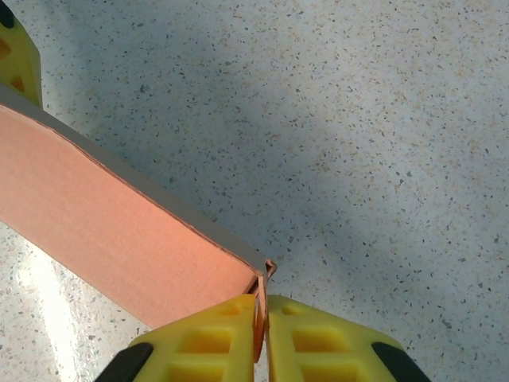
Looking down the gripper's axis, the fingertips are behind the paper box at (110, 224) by 2.1 centimeters.
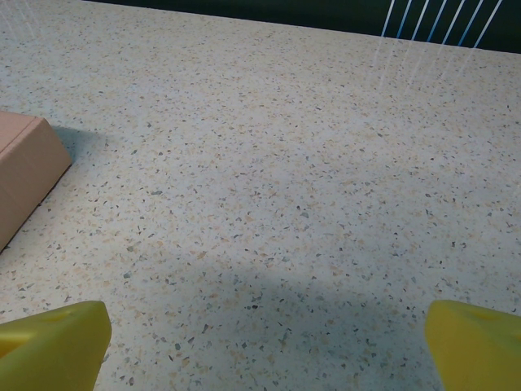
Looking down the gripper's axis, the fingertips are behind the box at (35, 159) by 11.9 centimeters.
